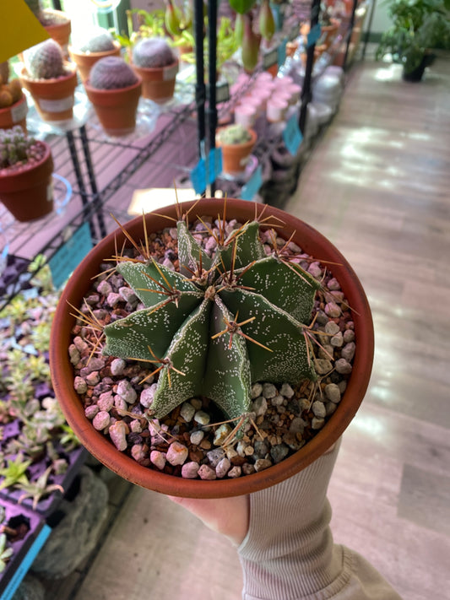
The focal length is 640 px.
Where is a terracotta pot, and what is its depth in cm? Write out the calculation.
Position in the image: (219, 484)
Endpoints: (55, 386), (371, 325)
Span in the image = sqrt((371 - 55)^2 + (386 - 325)^2) = 322 px
True span ≈ 16.7 cm
Distance from the camera = focal length * true span / span in the image = 640 * 16.7 / 322 = 33.2 cm
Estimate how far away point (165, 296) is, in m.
0.313
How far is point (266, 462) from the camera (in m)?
0.312
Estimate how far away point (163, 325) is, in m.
0.311
